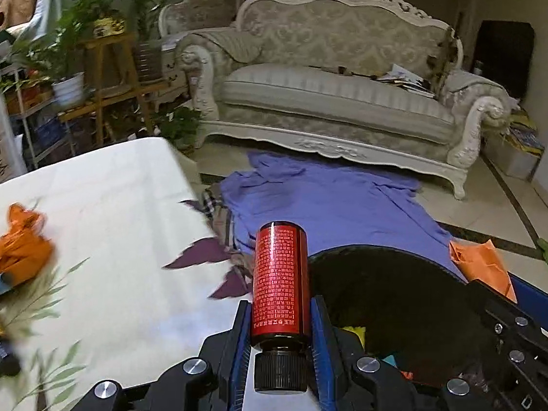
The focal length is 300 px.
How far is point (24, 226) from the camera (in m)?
0.175
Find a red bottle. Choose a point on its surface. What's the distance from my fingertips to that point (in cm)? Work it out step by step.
Where the fingertips would meet: at (279, 313), depth: about 13.1 cm
Red bottle: at (280, 331), depth: about 10.2 cm
Forward = object depth - fingertip depth = 10.2 - 13.1 = -2.9 cm
Right of the fingertips: about 0.0 cm
Down from the fingertips: about -0.1 cm
Total distance = sqrt(forward^2 + right^2 + down^2) = sqrt((-2.9)^2 + 0.0^2 + (-0.1)^2) = 2.9 cm
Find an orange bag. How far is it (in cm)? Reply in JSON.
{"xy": [477, 261], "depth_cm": 14.7}
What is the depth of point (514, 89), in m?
2.010
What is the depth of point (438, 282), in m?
0.321
